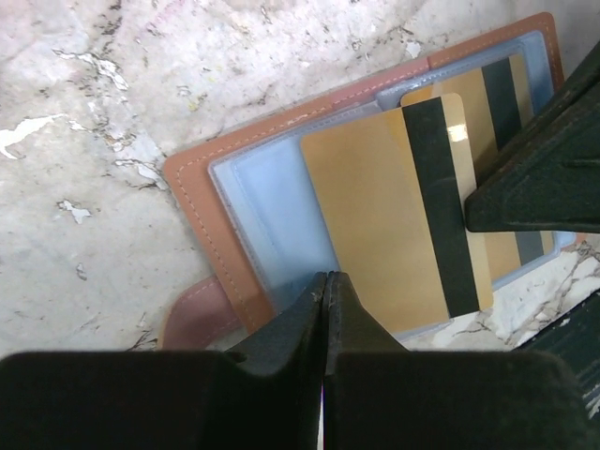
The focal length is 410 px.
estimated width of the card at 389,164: 4.8 cm
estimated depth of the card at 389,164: 14.0 cm
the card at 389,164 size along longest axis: 8.3 cm
